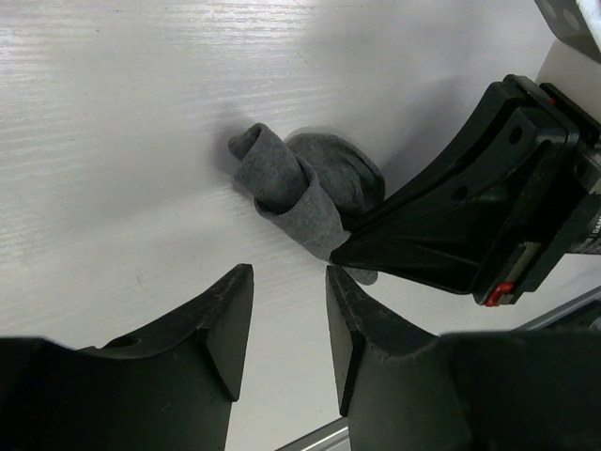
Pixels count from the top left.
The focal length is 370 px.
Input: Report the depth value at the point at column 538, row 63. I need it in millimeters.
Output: 268mm
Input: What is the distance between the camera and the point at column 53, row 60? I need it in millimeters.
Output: 145mm
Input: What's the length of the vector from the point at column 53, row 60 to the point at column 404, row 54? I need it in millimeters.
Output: 177mm
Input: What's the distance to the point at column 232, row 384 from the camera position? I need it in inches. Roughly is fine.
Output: 4in
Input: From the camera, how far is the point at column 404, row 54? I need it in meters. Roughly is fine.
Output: 0.22m
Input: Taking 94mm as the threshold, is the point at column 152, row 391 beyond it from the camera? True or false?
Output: false
